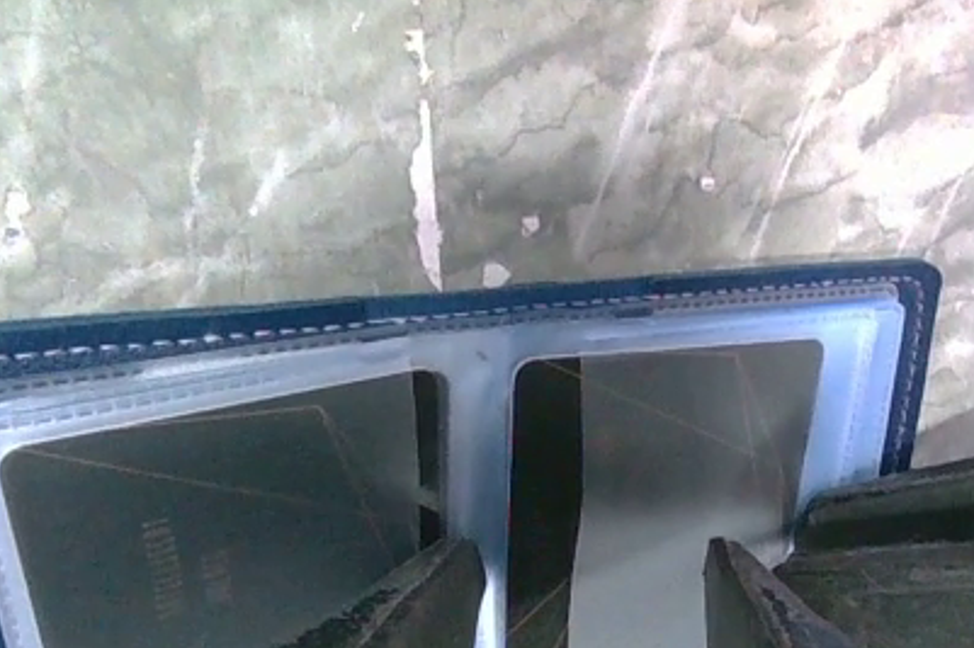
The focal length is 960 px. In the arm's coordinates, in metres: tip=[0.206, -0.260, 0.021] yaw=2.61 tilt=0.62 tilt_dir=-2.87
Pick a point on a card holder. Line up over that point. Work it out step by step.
Card holder: pixel (125, 513)
Spot straight below the gripper: (592, 523)
Error right in the picture ≈ -0.068 m
Error up in the picture ≈ 0.018 m
Picture right, in the arm's axes = (cos(yaw), sin(yaw)) = (cos(2.61), sin(2.61)) = (-0.862, 0.507)
Picture up, in the arm's axes = (-sin(yaw), cos(yaw)) = (-0.507, -0.862)
Move = error right * picture right + error up * picture up = -0.068 * (-0.862, 0.507) + 0.018 * (-0.507, -0.862) = (0.049, -0.050) m
Goal = tip + move = (0.206, -0.260) + (0.049, -0.050) = (0.255, -0.310) m
Distance to move = sqrt(0.049^2 + (-0.050)^2) = 0.070 m
Lined up before moving (within 0.02 m)? 0.070 >= 0.02, so no
